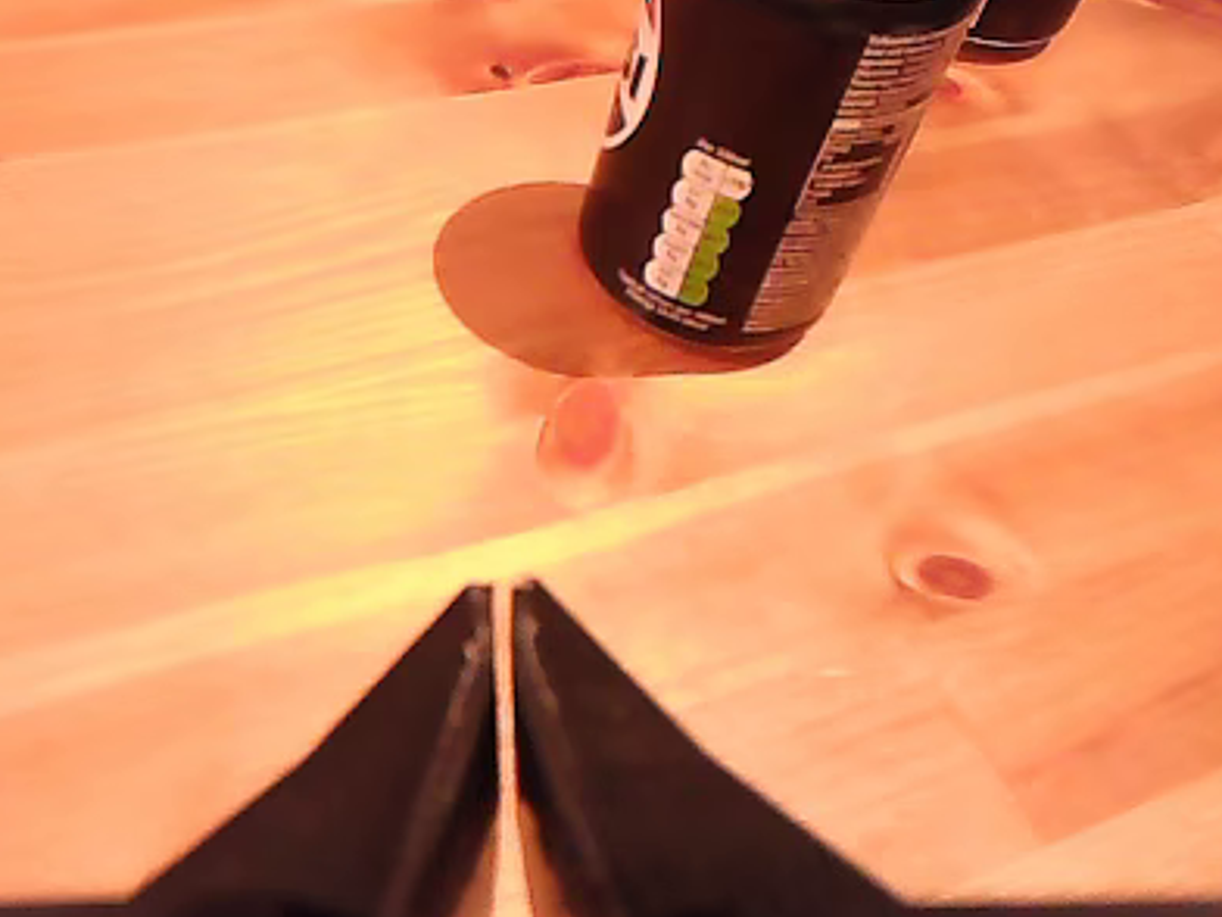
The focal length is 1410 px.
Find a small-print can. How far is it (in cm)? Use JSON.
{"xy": [812, 4], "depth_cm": 26.4}
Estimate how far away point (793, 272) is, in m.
0.315
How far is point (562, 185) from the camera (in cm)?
37.2
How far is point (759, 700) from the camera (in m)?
0.276
